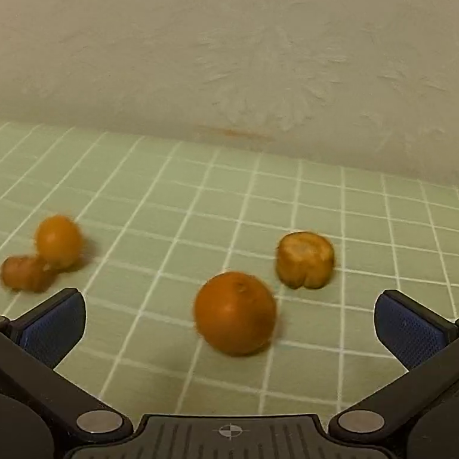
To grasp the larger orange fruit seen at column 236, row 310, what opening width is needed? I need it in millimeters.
Roughly 42 millimeters
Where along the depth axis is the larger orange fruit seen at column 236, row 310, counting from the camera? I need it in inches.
Roughly 8.3 inches
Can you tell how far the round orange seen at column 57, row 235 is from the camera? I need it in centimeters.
Roughly 25.8 centimeters
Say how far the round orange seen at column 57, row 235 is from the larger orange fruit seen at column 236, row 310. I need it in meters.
Roughly 0.122 meters
